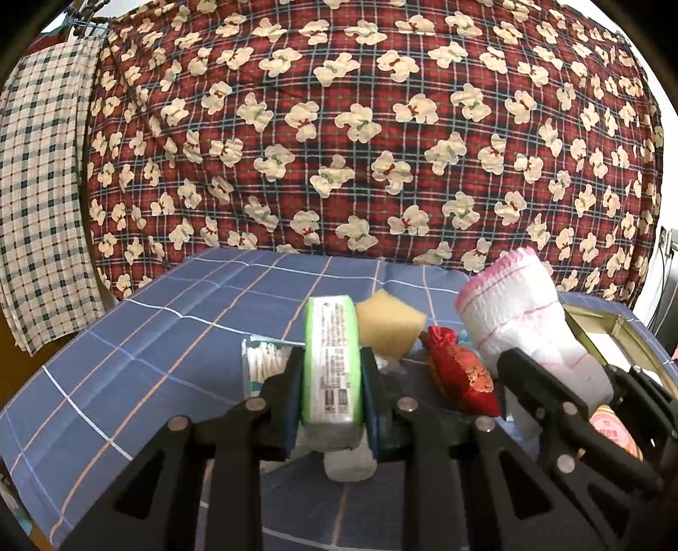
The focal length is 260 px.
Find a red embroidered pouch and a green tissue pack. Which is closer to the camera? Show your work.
Red embroidered pouch: at (460, 375), depth ≈ 17.2 cm
Green tissue pack: at (333, 360), depth ≈ 10.4 cm
Comparison: 10.4 < 17.2
Answer: green tissue pack
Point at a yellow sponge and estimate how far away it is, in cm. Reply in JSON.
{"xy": [390, 326], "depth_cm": 23.1}
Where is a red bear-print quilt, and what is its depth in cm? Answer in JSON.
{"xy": [360, 127], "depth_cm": 36.5}
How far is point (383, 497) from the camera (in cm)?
12.4
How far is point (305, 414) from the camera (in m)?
0.086
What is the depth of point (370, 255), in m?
0.494
